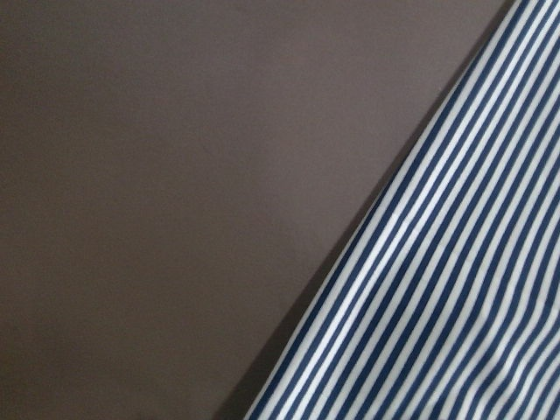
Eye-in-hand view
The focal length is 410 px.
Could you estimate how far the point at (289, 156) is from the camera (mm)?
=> About 177 millimeters from the camera.
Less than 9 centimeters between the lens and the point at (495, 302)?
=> No
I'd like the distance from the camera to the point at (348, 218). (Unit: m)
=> Looks like 0.175 meters.
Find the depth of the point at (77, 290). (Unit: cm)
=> That's 16.8 centimeters.
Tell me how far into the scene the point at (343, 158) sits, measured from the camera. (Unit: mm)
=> Somewhere near 178 millimeters.
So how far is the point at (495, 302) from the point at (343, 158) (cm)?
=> Roughly 8.7 centimeters.
